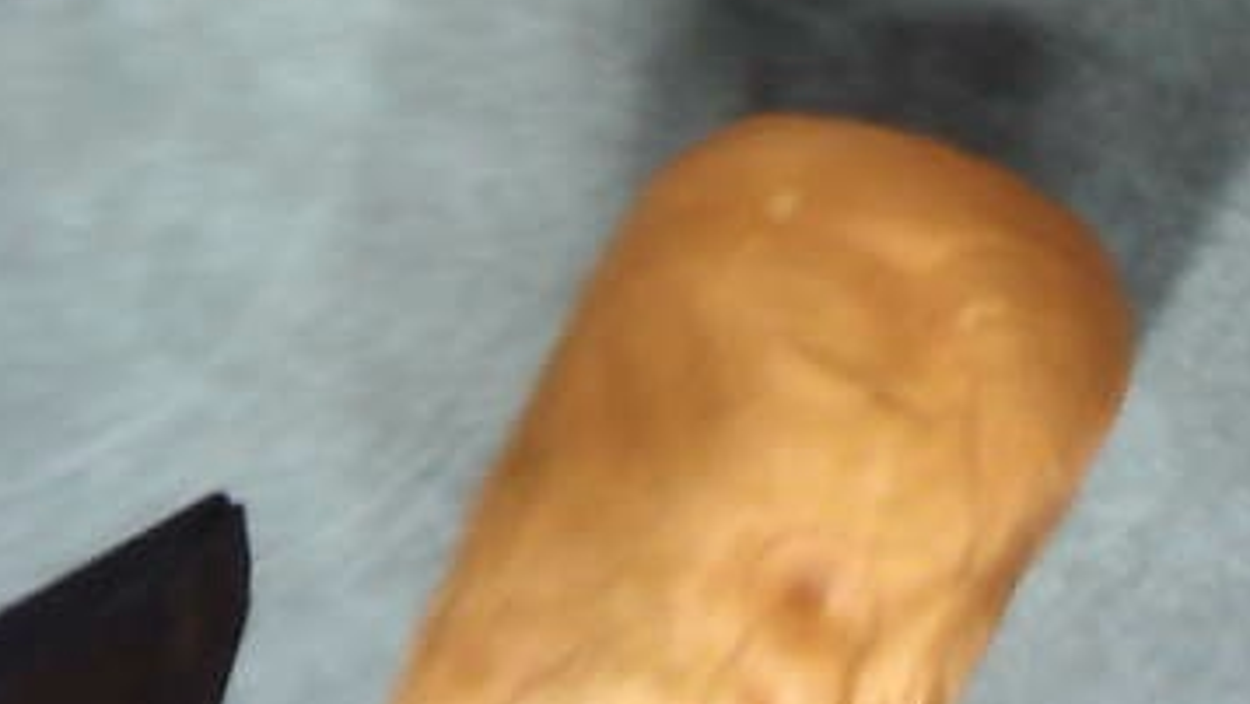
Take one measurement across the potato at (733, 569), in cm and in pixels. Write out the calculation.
Physical size ≈ 4.3 cm
Endpoints: (503, 448), (962, 689)
Size in the image = √((962 - 503)² + (689 - 448)²) = 518 px
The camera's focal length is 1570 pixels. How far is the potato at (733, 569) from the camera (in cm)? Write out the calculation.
Distance from the camera = focal length × physical size / size in the image = 1570 × 4.3 / 518 = 13.0 cm
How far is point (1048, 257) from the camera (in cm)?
13.0
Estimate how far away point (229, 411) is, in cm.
18.1
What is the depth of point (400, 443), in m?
0.180
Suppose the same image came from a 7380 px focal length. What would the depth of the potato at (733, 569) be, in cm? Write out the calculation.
Distance from the camera = focal length × physical size / size in the image = 7380 × 4.3 / 518 = 61.3 cm
